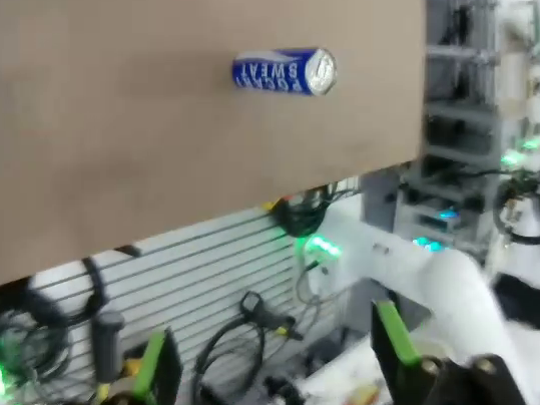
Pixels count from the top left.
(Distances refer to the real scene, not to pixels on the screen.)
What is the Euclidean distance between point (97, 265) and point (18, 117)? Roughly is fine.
about 11 in
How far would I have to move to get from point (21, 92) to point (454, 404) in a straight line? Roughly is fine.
about 15 in
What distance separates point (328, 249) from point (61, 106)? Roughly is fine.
about 24 in
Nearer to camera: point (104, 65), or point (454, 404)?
point (454, 404)
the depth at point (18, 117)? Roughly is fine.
about 11 in
